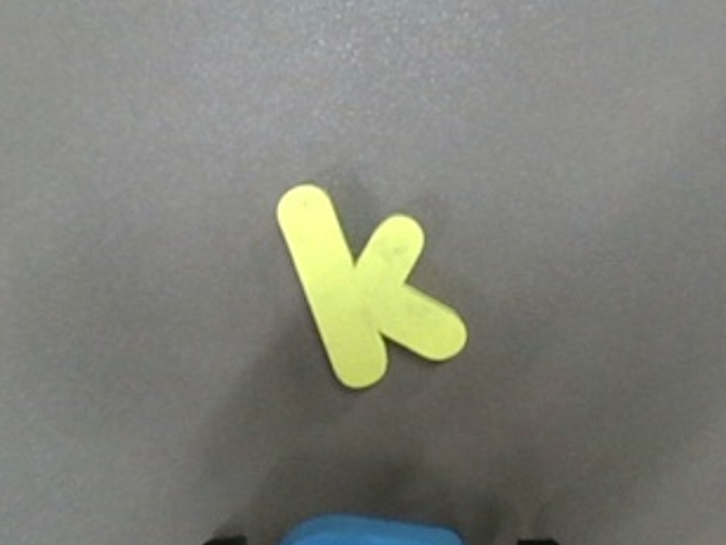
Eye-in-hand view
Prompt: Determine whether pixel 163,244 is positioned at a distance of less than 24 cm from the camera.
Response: yep

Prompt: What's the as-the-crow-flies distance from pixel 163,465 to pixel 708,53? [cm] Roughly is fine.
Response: 11

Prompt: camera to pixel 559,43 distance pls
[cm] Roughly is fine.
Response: 15

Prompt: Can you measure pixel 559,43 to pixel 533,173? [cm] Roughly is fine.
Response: 2

